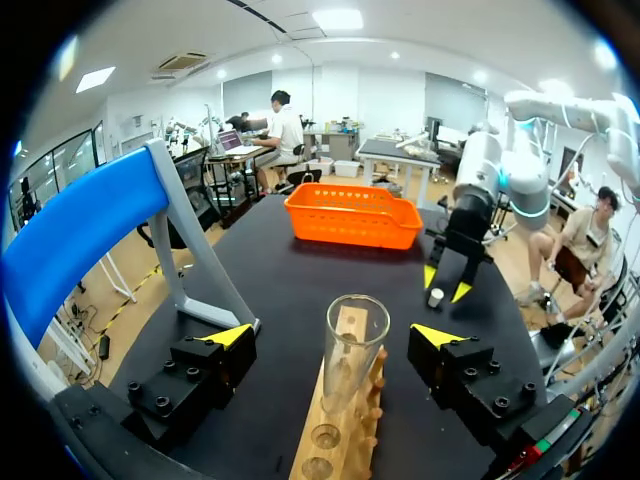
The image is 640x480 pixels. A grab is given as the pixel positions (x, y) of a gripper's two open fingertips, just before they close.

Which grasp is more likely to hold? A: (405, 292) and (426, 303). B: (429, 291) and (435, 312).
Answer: B

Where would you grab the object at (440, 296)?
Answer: [[423, 296], [443, 307]]

